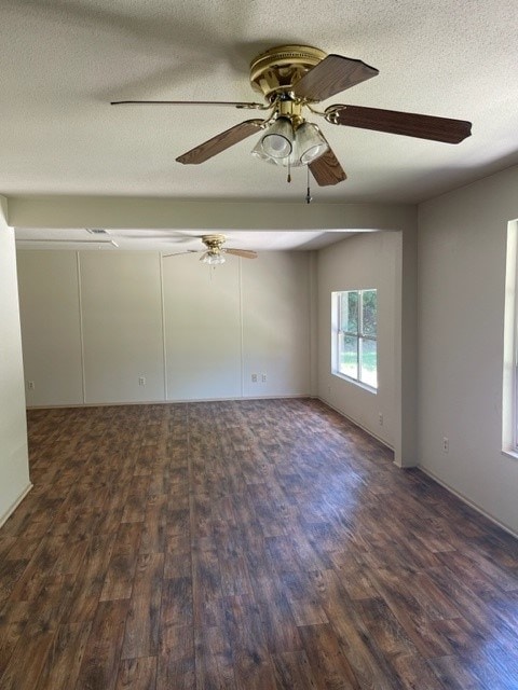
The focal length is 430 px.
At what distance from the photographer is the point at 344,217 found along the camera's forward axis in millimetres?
3869

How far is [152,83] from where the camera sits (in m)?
1.66

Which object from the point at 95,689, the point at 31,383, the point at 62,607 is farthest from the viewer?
the point at 31,383

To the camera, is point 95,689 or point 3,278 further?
point 3,278

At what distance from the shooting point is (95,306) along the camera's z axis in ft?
22.1

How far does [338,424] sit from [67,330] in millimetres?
4375

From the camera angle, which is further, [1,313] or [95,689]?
[1,313]

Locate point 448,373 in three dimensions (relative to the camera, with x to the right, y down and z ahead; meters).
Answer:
(1.57, 0.24, 3.54)

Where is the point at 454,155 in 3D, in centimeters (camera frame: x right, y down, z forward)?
(116, -113, 254)

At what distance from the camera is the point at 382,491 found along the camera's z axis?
3576 mm

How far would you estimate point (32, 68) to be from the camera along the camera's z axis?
1.52 meters

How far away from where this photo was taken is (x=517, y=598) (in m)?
2.25

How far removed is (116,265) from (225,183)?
416 cm

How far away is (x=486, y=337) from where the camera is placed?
10.1 feet

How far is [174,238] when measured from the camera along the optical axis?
5.46m

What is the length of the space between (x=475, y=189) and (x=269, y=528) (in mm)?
2864

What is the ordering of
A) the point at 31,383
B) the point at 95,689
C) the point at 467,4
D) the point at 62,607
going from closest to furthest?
the point at 467,4, the point at 95,689, the point at 62,607, the point at 31,383

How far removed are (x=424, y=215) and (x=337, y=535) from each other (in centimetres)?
279

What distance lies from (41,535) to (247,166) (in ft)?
9.32

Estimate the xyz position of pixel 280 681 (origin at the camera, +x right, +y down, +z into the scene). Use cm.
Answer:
(9, 139, 176)

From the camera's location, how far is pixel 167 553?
272 cm

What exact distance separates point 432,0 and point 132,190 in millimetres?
2496

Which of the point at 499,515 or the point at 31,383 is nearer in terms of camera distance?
the point at 499,515
